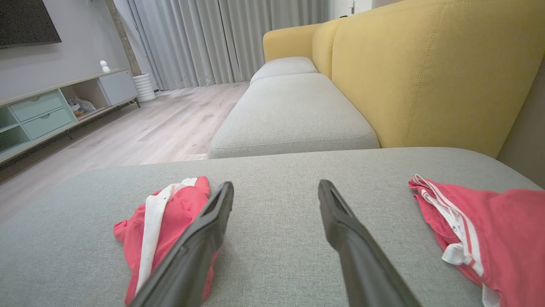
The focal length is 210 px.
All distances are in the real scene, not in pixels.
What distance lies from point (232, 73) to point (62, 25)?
2.121 m

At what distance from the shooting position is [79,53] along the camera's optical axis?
7.484 feet

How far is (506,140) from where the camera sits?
544mm

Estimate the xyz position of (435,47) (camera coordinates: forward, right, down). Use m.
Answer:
(0.458, 0.365, -0.276)

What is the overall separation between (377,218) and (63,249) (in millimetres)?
487

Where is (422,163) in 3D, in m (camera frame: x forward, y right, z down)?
(0.411, 0.295, -0.013)

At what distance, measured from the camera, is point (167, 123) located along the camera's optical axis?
2.052 meters

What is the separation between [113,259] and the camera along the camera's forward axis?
292 mm

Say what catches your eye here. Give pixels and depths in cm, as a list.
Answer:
- yellow backrest (425, 73): 48.6 cm

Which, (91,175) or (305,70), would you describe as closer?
(91,175)

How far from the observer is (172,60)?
3.440 metres

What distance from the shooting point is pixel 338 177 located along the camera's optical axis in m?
0.389

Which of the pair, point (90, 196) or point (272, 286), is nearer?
point (272, 286)

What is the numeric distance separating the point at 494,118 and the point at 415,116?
0.190m

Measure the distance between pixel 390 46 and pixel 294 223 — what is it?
0.602 m

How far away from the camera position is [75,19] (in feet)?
7.297

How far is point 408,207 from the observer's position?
0.311 meters

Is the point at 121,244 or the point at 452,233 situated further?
the point at 121,244
